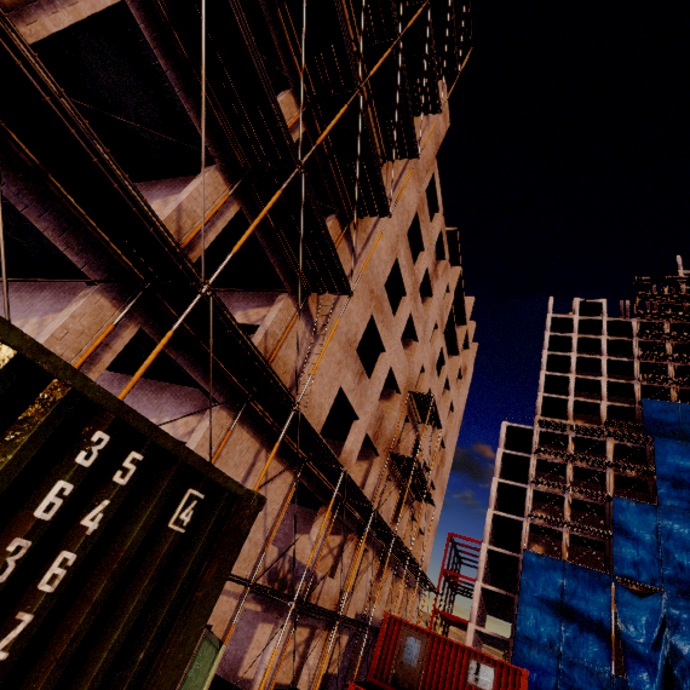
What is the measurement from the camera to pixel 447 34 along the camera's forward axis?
17.8 m

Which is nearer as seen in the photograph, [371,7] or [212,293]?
[212,293]

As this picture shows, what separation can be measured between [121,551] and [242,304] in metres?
11.4

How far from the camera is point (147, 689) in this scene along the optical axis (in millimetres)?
2198

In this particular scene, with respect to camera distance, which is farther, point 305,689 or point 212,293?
point 305,689

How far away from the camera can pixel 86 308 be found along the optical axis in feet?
22.4

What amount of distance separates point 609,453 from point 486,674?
39541 millimetres

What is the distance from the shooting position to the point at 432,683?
15327 mm

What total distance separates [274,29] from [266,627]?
22214 millimetres

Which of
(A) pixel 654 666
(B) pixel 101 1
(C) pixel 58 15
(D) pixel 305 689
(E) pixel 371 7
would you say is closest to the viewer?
(C) pixel 58 15

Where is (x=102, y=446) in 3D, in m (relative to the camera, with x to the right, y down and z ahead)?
(-1.17, 0.49, 1.89)

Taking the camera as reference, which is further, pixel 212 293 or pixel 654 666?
pixel 654 666

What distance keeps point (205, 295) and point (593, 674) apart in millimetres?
46189

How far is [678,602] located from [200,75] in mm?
50962

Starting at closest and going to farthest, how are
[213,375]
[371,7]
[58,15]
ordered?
[58,15] → [213,375] → [371,7]

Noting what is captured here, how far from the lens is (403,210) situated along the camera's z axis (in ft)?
65.8

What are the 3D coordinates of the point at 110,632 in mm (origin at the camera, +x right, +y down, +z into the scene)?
(-1210, 1490, 1988)

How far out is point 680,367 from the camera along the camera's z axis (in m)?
53.4

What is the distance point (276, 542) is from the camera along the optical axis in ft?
64.5

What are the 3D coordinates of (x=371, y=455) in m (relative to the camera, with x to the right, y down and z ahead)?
(1.45, 6.14, 21.15)

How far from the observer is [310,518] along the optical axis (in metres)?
19.9

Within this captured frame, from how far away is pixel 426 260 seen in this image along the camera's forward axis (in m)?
24.5

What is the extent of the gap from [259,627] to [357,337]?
1401 centimetres
